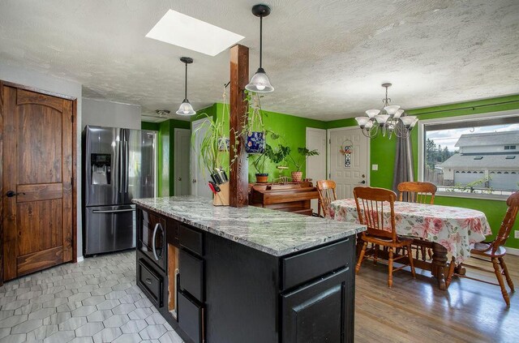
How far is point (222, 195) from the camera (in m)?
2.322
